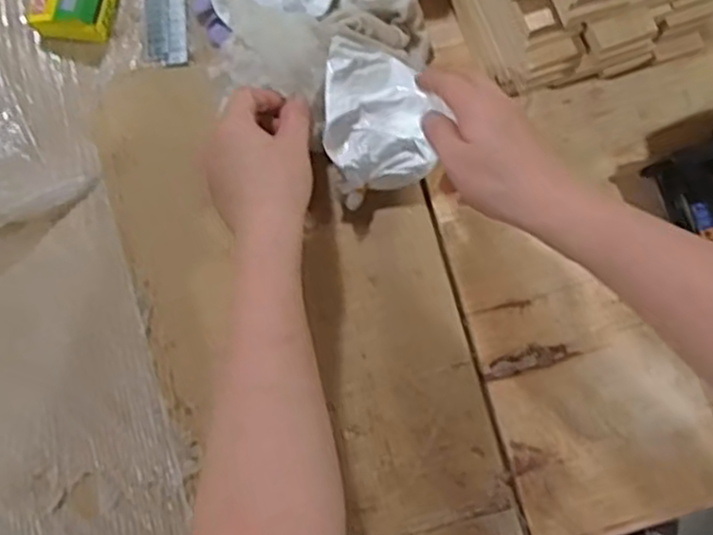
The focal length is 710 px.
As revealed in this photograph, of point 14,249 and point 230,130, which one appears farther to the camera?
point 14,249

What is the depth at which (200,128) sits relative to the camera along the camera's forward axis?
0.59 metres

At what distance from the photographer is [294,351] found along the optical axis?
1.415 ft

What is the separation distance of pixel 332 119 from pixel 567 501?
32.2cm

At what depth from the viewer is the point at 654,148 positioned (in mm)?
557

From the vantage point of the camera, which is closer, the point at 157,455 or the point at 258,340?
the point at 258,340

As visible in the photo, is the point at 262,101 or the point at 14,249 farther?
the point at 14,249

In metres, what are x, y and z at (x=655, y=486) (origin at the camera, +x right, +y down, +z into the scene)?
(0.215, 0.155, 0.517)

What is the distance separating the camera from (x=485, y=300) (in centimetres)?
54.6

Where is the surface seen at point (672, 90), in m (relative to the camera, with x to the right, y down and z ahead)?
(0.262, -0.146, 0.565)

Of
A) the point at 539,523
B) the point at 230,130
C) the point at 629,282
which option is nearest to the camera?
the point at 629,282

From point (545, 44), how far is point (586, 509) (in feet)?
1.06

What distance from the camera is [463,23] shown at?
0.56m

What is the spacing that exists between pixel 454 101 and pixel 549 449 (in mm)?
260

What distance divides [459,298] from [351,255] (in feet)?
0.29

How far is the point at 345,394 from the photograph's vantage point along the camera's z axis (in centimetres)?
53.6

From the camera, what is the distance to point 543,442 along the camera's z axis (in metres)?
0.52

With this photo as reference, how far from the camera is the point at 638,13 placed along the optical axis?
44.0 cm

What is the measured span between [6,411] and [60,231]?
136mm

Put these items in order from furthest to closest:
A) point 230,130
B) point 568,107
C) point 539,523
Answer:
1. point 568,107
2. point 539,523
3. point 230,130

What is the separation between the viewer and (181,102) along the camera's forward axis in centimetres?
58.9

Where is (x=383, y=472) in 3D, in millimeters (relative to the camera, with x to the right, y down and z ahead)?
(20, 145, 527)

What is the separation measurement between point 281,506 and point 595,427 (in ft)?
0.84
